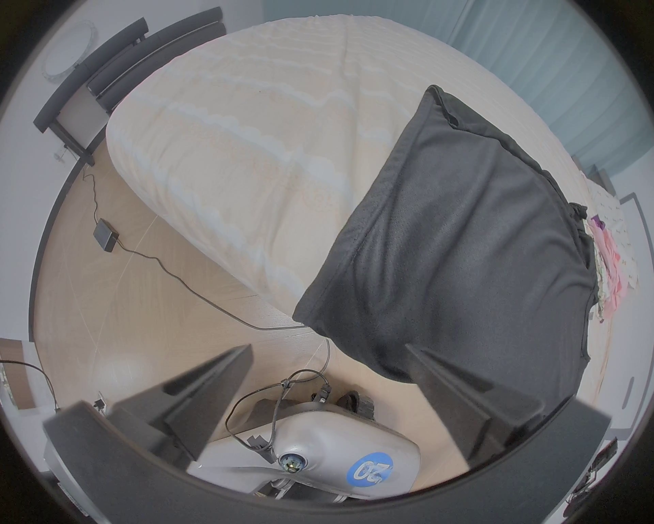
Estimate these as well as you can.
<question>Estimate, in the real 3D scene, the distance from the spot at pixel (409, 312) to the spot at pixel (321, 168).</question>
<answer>Around 11.9 cm</answer>
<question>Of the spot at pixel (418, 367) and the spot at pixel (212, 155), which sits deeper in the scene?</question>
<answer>The spot at pixel (212, 155)</answer>
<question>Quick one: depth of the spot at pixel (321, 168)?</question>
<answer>Around 12.0 cm</answer>
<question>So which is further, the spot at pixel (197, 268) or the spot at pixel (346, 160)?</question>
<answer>The spot at pixel (197, 268)</answer>
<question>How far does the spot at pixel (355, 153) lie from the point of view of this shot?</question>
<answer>Around 12.6 cm</answer>
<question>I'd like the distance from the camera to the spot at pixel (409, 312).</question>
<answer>Around 10.9 cm</answer>
